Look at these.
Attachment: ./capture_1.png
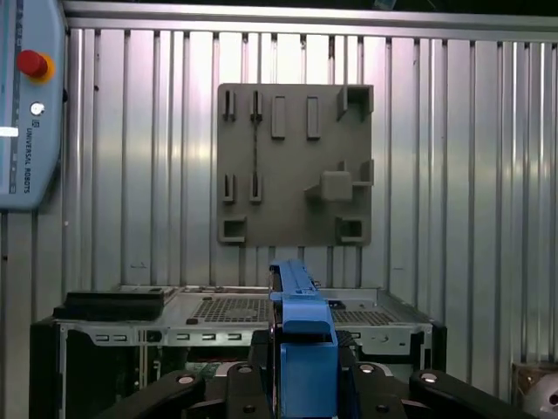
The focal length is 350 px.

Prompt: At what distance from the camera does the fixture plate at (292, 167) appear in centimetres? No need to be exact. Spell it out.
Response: Forty-six centimetres

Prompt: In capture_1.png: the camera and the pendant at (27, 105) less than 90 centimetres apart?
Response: Yes

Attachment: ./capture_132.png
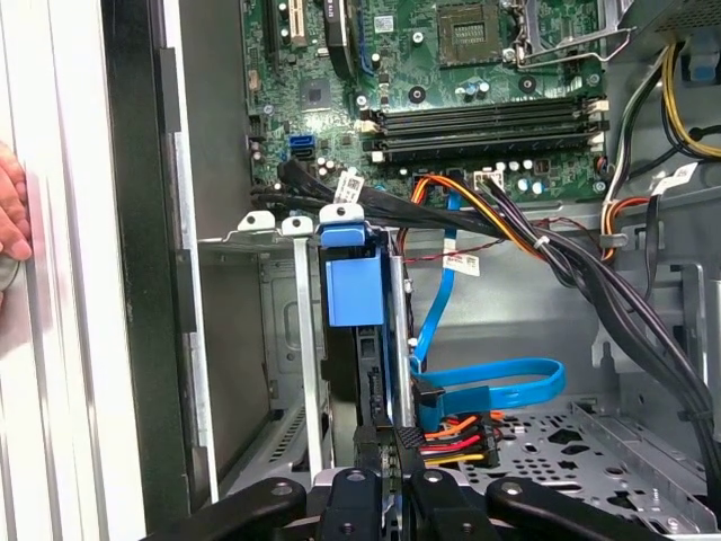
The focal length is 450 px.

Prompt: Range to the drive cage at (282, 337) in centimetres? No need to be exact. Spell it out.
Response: Thirty-four centimetres

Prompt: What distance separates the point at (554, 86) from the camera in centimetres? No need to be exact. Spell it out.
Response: Thirty centimetres

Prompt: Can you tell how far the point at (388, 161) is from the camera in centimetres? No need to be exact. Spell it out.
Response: Thirty-one centimetres

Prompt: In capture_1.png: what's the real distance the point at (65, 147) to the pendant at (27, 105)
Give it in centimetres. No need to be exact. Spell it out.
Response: Six centimetres

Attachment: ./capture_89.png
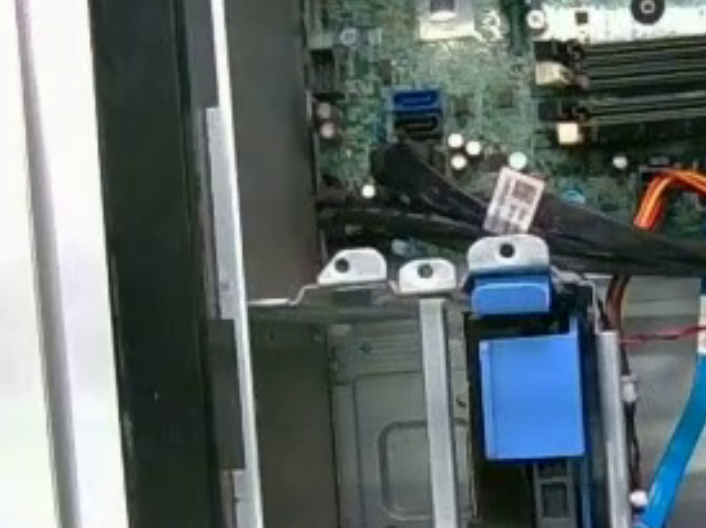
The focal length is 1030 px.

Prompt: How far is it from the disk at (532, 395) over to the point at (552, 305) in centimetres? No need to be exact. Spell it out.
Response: Two centimetres

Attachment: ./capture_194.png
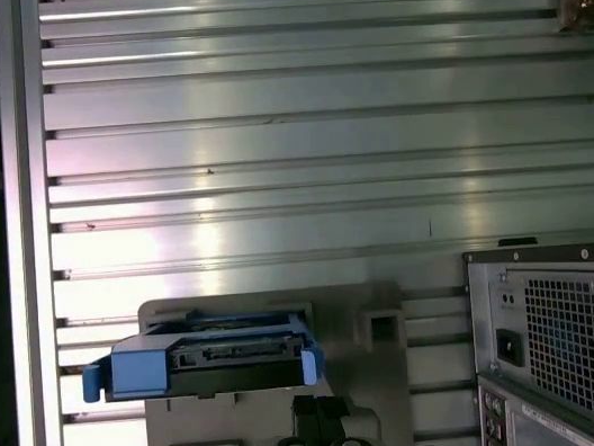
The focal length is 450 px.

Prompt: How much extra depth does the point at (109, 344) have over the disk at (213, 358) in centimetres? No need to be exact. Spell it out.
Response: Fifteen centimetres

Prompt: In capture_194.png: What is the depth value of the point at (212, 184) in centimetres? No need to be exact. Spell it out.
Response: Thirty-eight centimetres

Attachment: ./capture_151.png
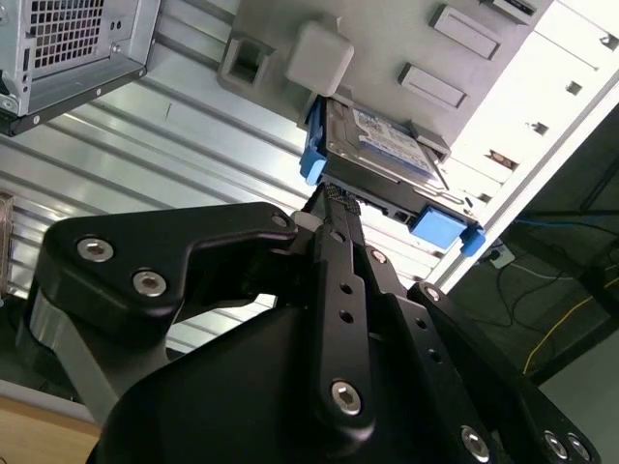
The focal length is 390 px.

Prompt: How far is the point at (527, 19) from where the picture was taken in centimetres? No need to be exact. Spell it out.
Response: Twenty-eight centimetres

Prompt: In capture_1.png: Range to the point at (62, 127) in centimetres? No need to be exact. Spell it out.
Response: Forty-six centimetres

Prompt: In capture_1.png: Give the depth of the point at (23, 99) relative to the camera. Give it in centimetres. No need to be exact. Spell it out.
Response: Forty-two centimetres

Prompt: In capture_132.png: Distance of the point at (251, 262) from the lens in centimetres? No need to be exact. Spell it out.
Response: Thirty-two centimetres

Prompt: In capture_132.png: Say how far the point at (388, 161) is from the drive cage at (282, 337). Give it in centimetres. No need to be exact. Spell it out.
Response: Fifteen centimetres

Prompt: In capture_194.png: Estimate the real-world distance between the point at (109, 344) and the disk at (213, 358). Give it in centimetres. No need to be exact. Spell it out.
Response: Nineteen centimetres

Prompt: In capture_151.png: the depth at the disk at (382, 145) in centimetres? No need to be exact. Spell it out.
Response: Twenty-six centimetres

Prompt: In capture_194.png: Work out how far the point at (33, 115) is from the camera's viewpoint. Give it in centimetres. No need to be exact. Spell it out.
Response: Thirty-eight centimetres

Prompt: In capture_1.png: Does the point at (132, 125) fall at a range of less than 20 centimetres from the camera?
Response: No

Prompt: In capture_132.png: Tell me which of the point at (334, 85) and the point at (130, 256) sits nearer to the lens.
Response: The point at (130, 256)

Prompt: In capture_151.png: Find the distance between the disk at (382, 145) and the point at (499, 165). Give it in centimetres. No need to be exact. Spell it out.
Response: Eighteen centimetres

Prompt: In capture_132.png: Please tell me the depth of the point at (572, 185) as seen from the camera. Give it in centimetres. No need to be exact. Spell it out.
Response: Thirty centimetres

